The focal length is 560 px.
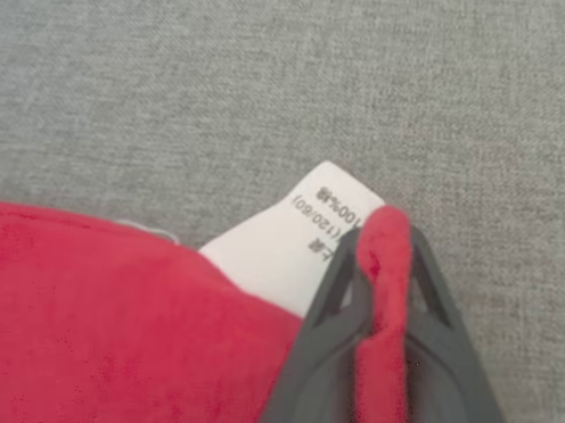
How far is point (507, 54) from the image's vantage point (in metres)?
0.123

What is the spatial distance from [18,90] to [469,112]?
10.0cm

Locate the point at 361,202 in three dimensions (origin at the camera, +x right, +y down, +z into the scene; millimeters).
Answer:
(16, -2, 108)

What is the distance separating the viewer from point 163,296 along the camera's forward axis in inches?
4.12

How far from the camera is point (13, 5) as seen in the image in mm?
156

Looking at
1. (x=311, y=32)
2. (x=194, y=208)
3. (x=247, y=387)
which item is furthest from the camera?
(x=311, y=32)

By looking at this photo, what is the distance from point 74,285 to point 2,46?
0.233ft

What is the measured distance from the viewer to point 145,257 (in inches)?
4.33

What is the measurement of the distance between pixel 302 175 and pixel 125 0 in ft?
0.235

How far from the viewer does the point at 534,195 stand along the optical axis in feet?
0.339

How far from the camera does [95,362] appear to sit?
10.1 cm

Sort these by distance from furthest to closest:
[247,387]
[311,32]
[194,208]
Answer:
[311,32] > [194,208] > [247,387]

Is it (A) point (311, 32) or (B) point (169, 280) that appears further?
(A) point (311, 32)

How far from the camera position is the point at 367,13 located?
136 mm

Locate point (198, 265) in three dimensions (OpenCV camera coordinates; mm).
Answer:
(-15, 10, 107)

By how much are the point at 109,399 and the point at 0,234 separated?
0.042m

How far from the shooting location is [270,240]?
0.353ft

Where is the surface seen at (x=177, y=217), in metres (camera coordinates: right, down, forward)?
(-0.020, 0.001, 0.114)

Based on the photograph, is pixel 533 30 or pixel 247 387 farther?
pixel 533 30

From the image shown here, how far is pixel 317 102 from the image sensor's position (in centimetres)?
12.4

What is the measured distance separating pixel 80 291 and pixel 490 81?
9.3 cm

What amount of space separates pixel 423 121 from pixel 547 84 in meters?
0.030

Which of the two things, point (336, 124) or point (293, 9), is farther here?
point (293, 9)
